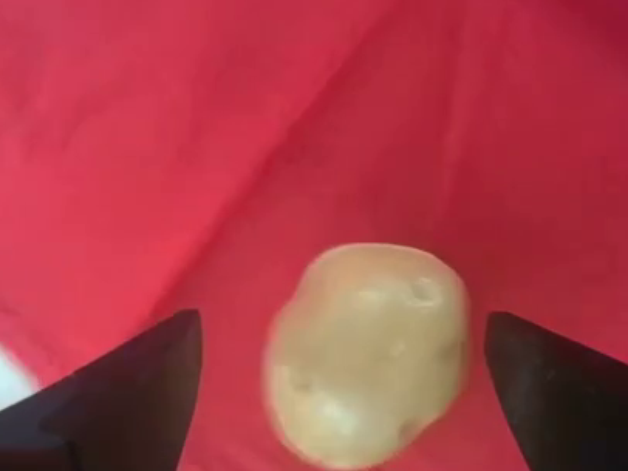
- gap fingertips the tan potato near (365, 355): 0.006 meters.
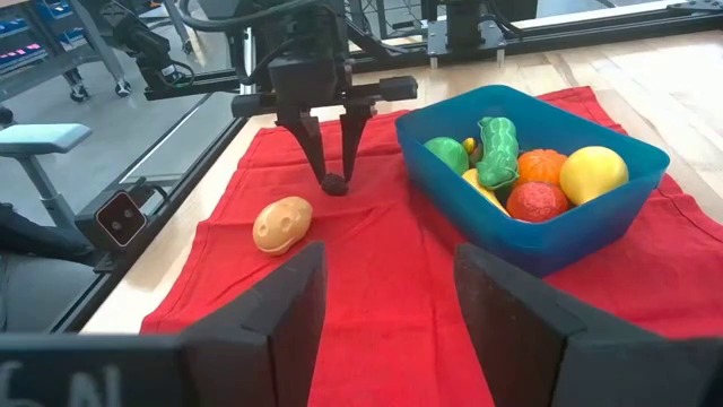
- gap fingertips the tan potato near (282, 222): 0.221 meters.
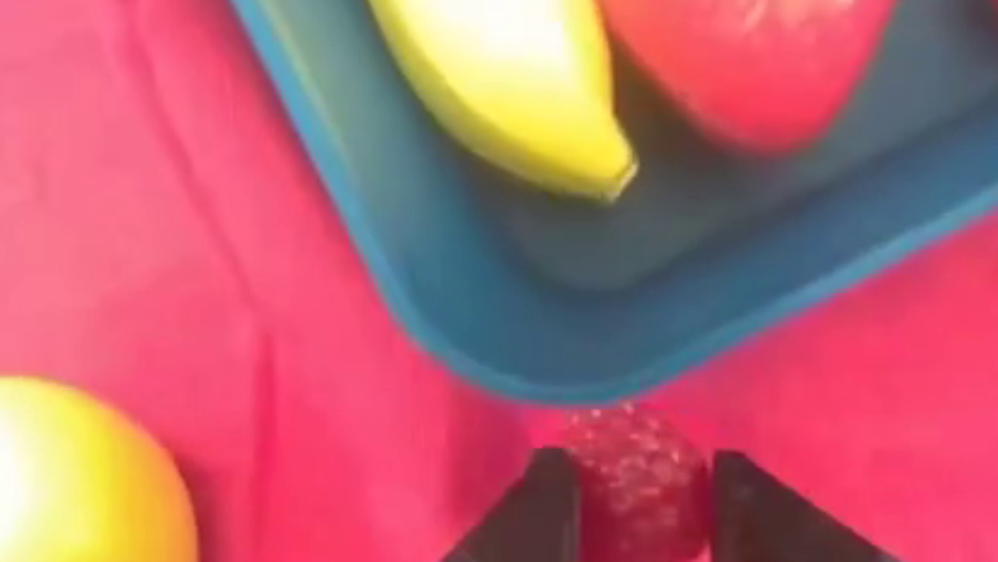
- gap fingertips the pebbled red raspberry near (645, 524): 0.007 meters.
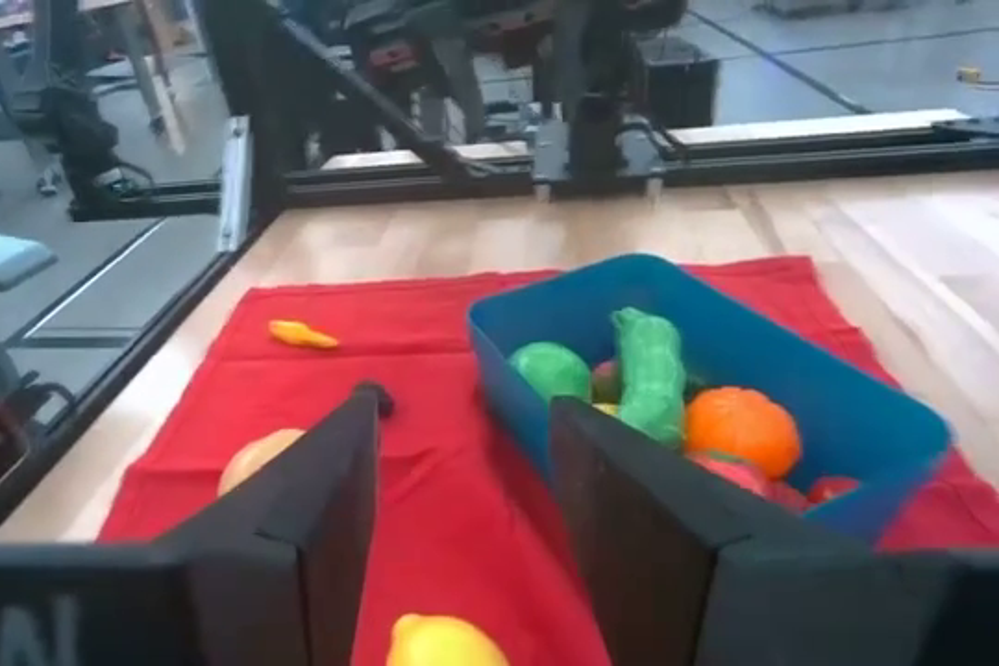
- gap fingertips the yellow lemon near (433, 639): 0.138 meters.
